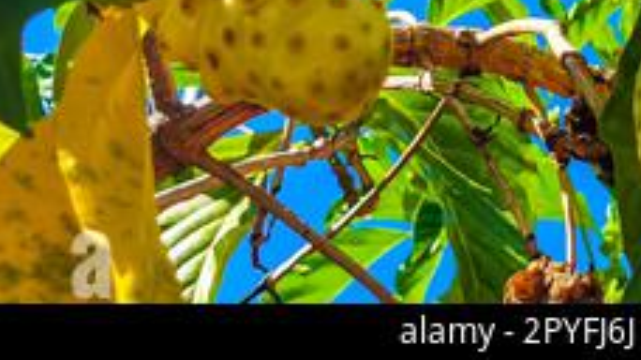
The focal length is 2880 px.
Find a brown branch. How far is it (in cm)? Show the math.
Position in the image: (282, 215)
Opposite edges: (167, 144), (395, 299)
Size in the image = √((395 − 167)² + (299 − 144)²) = 276 px
True size ≈ 10.6 cm
Distance = focal length × true size / size in the image = 2880 × 10.6 / 276 = 110.6 cm
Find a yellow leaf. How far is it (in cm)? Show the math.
Position in the image: (71, 198)
Opposite edges: (23, 302), (136, 21)
Size in the image = √((136 − 23)² + (302 − 21)²) = 303 px
True size ≈ 9.9 cm
Distance = focal length × true size / size in the image = 2880 × 9.9 / 303 = 94.1 cm
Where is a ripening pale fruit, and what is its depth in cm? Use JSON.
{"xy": [271, 1], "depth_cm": 92.6}
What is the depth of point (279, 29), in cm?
91.9
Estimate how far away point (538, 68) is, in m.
1.24
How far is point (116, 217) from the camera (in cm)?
93.1
